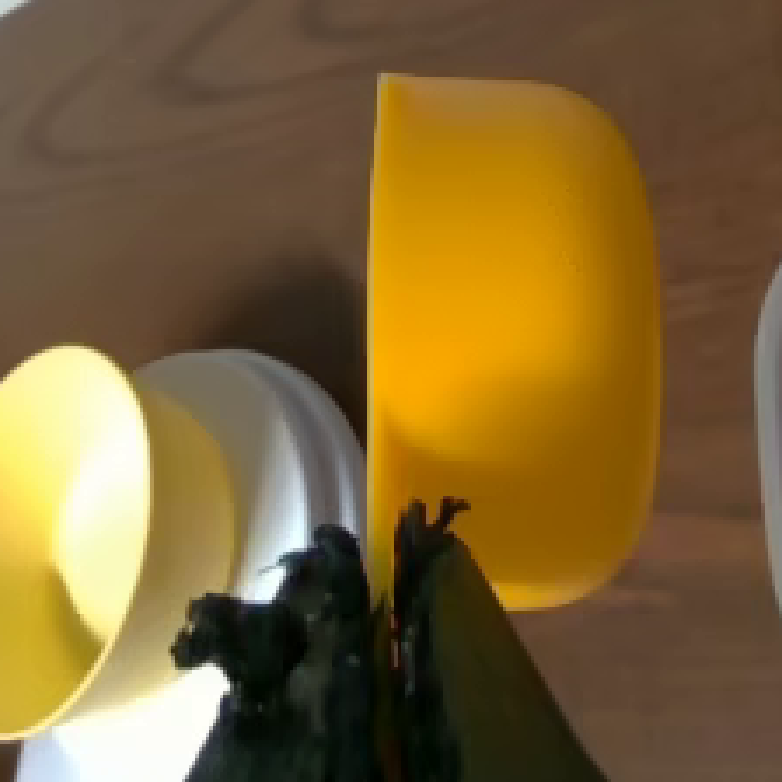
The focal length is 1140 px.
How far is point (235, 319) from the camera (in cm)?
44.8
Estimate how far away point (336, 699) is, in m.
0.073
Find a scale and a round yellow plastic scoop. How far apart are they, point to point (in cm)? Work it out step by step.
Scale: pixel (99, 762), depth ≈ 37.9 cm
Round yellow plastic scoop: pixel (511, 225), depth ≈ 11.5 cm
Difference in the image plane ≈ 20.5 cm
Depth difference = 37.9 − 11.5 = 26.4 cm
Total distance = √(difference in the image plane² + depth difference²) = √(20.5² + 26.4²) = 33.4 cm
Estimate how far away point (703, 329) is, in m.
0.316
